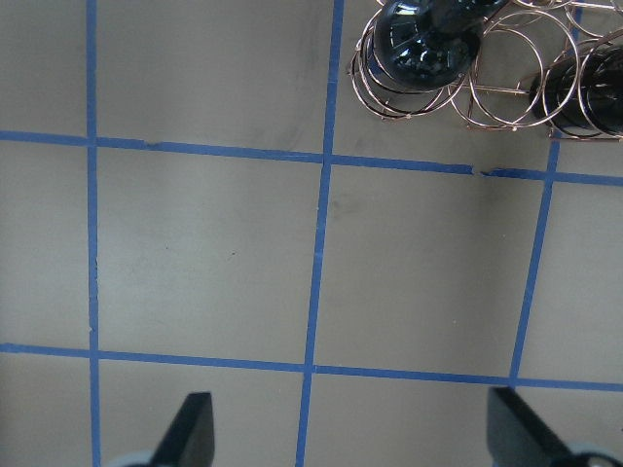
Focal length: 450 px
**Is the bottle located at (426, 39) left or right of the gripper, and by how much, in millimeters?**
56 mm right.

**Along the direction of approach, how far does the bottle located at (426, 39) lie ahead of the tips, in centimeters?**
12.8 cm or so.

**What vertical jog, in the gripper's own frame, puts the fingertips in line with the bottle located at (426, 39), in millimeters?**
Shift 166 mm up.

